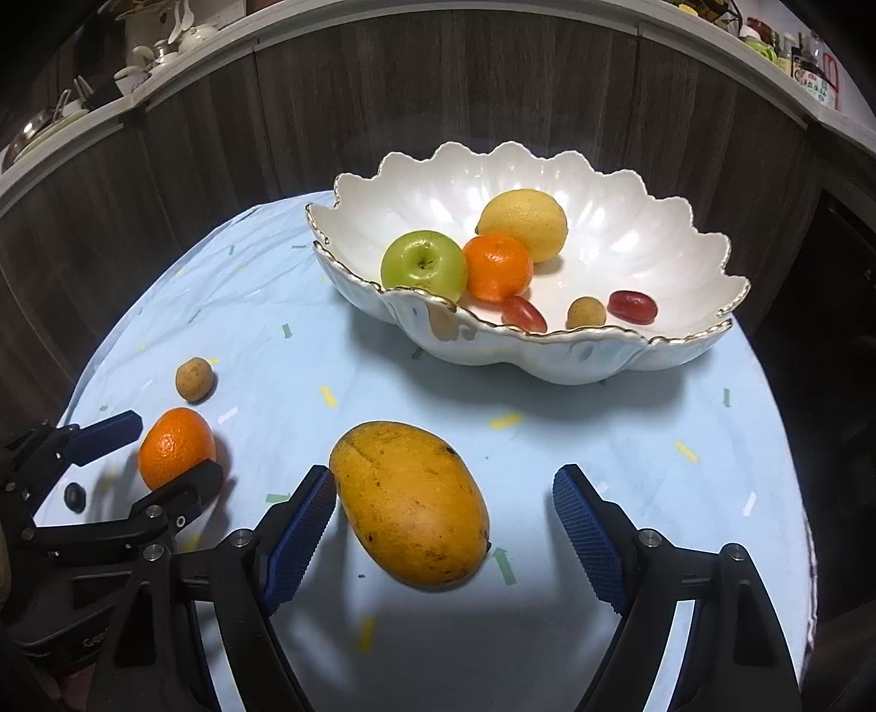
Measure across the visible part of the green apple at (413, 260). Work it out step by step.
True span ≈ 4.6 cm
Endpoints: (384, 254), (467, 272)
Span in pixels = sqrt((467 - 384)^2 + (272 - 254)^2) = 85 px
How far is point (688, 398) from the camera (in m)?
0.156
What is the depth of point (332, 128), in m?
0.417
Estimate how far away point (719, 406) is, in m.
0.150
